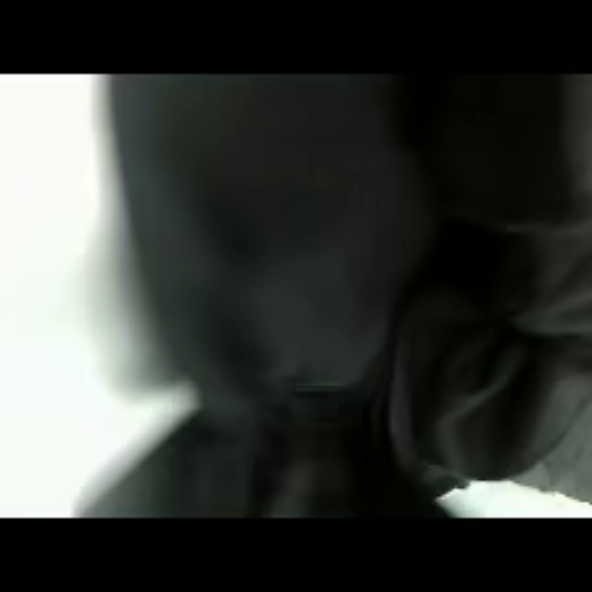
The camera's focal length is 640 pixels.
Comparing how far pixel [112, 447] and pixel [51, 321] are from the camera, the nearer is pixel [51, 321].
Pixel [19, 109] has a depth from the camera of 4.9 inches.
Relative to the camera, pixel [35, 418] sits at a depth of 6.2 inches.
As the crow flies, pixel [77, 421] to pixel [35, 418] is 0.4 inches.
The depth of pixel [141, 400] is 6.9 inches.
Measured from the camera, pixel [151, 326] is 6.6 inches away.
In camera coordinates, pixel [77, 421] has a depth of 6.5 inches.
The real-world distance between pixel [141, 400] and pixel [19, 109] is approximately 3.3 inches.
